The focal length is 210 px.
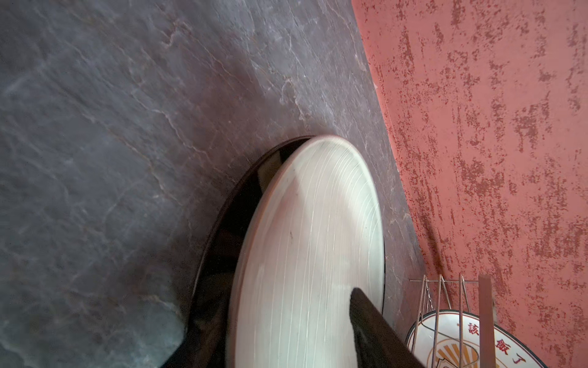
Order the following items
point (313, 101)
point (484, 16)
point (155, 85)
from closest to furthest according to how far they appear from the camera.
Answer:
point (155, 85) < point (313, 101) < point (484, 16)

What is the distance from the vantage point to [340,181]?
19.2cm

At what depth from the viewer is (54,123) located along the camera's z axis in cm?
8.3

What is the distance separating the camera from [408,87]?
13.17 inches

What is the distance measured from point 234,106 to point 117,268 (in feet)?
0.353

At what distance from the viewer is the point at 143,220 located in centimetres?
10.2

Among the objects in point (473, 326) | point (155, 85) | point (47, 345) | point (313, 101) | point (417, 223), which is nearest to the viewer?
point (47, 345)

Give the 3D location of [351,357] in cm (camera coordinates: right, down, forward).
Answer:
(5.3, 14.6, 18.3)

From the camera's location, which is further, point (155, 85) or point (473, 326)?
point (473, 326)

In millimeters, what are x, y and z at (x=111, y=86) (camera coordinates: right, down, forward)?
(-85, -42, 97)

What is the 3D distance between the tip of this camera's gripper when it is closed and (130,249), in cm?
7.9

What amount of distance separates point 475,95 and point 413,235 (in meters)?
0.255

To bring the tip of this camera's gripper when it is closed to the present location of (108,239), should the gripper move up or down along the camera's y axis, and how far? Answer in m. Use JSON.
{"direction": "up", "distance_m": 0.027}

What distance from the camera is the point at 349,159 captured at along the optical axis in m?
0.193

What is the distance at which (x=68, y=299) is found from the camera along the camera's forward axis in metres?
0.082

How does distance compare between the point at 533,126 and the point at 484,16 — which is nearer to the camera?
the point at 484,16

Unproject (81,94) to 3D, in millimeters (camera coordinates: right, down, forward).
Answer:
(-91, -36, 90)

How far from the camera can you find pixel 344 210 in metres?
0.201

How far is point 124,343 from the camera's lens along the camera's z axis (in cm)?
9.3

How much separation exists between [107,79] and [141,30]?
0.032 m

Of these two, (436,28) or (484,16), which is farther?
(436,28)

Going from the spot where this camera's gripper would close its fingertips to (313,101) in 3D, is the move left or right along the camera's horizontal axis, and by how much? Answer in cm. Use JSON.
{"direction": "right", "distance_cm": 2.2}

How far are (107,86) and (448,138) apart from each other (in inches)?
16.70

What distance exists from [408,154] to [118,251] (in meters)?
0.432

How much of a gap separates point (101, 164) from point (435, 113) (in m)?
0.409

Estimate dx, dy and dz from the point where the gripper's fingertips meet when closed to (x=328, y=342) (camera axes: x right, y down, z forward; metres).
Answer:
(0.030, 0.071, 0.072)

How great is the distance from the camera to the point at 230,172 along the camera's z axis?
138mm
